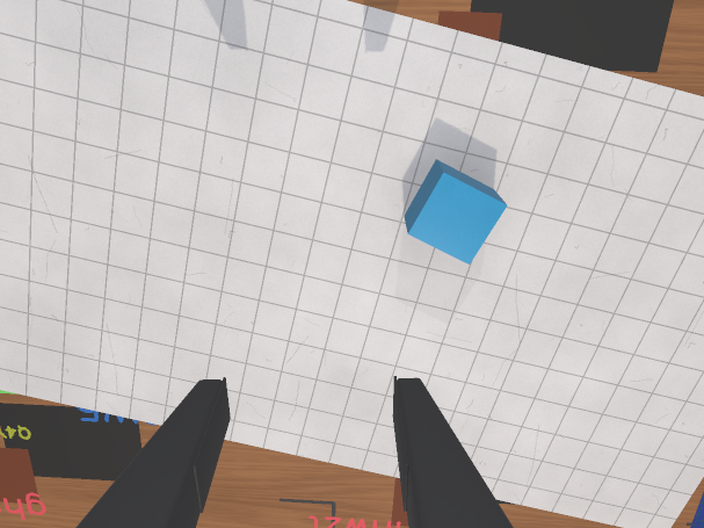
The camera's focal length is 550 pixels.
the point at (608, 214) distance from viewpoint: 24.3 cm
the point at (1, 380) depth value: 28.5 cm
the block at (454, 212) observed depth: 21.9 cm
